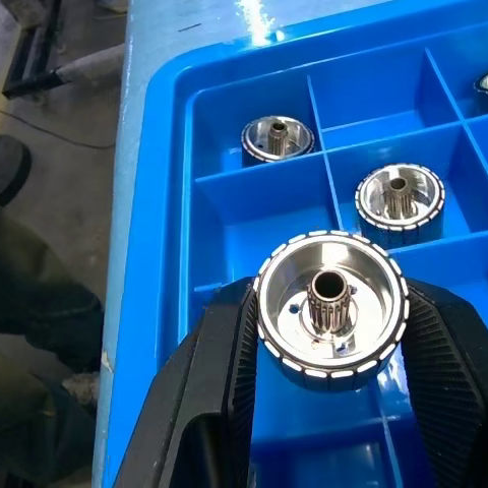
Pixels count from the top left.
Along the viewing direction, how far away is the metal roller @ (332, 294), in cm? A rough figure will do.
9 cm
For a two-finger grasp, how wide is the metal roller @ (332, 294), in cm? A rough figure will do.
3 cm
